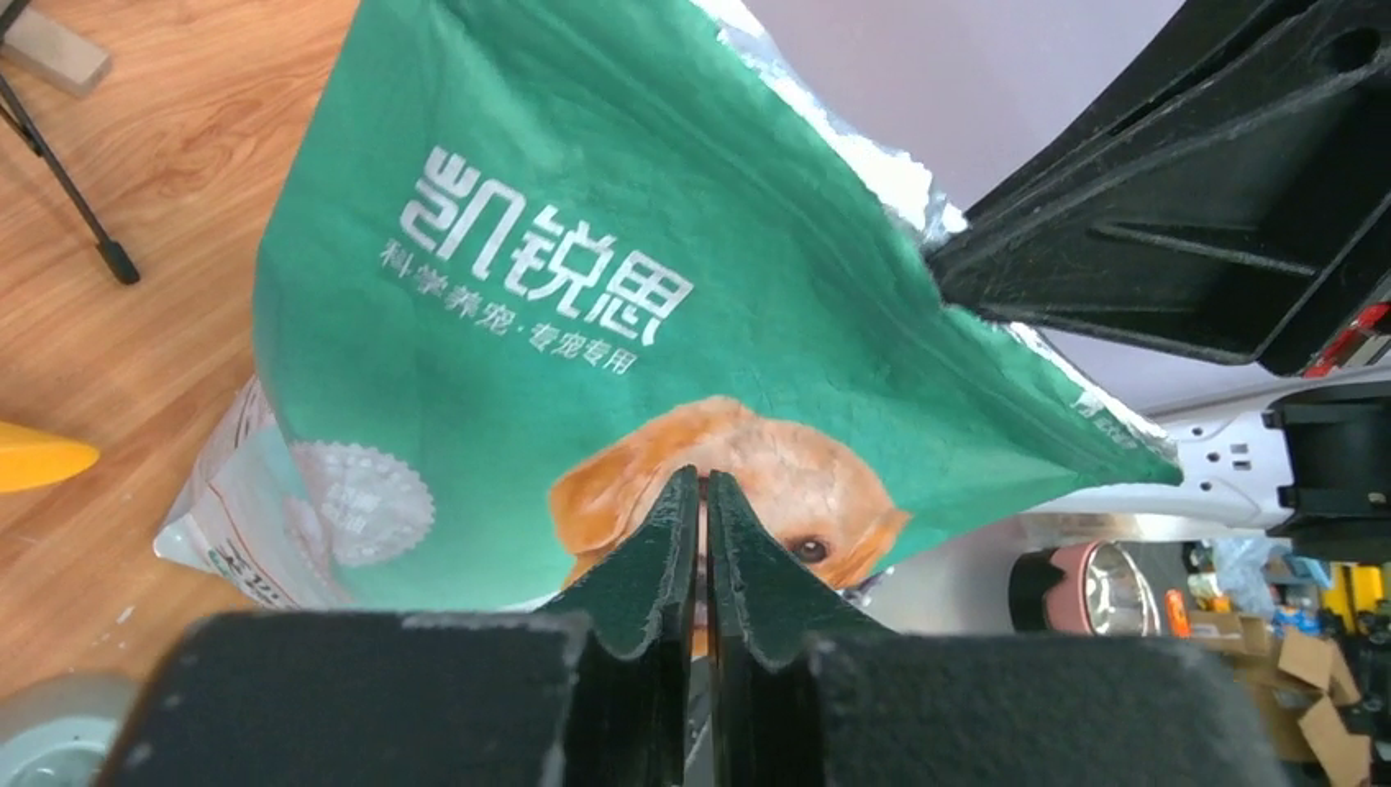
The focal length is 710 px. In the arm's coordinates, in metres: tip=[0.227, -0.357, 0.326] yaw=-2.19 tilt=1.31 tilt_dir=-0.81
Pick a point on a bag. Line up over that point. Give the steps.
Bag: pixel (596, 294)
Where the gripper would land: (378, 591)
Error right in the picture ≈ -0.029 m (measured in the arm's xy plane; from this camera angle, the point appears right of the landing spot)
Error up in the picture ≈ 0.035 m
Picture right, in the arm's axes = (cos(yaw), sin(yaw)) = (cos(-2.19), sin(-2.19)) = (-0.580, -0.814)
Picture up, in the arm's axes = (-sin(yaw), cos(yaw)) = (0.814, -0.580)
Move = error right × picture right + error up × picture up = -0.029 × (-0.580, -0.814) + 0.035 × (0.814, -0.580) = (0.045, 0.003) m
Goal = tip + move = (0.227, -0.357) + (0.045, 0.003) = (0.272, -0.354) m
Distance to move = √(0.045² + 0.003²) = 0.045 m
Lined up already (within 0.02 m)? 0.045 ≥ 0.02, so no
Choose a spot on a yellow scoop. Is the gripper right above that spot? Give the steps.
Yellow scoop: pixel (41, 458)
Where the gripper would land: (378, 591)
Error right in the picture ≈ -0.148 m
Error up in the picture ≈ 0.041 m
Picture right, in the arm's axes = (cos(yaw), sin(yaw)) = (cos(-2.19), sin(-2.19)) = (-0.580, -0.814)
Picture up, in the arm's axes = (-sin(yaw), cos(yaw)) = (0.814, -0.580)
Move = error right × picture right + error up × picture up = -0.148 × (-0.580, -0.814) + 0.041 × (0.814, -0.580) = (0.119, 0.097) m
Goal = tip + move = (0.227, -0.357) + (0.119, 0.097) = (0.346, -0.260) m
Distance to move = √(0.119² + 0.097²) = 0.154 m
Lined up (within 0.02 m)? 0.154 ≥ 0.02, so no
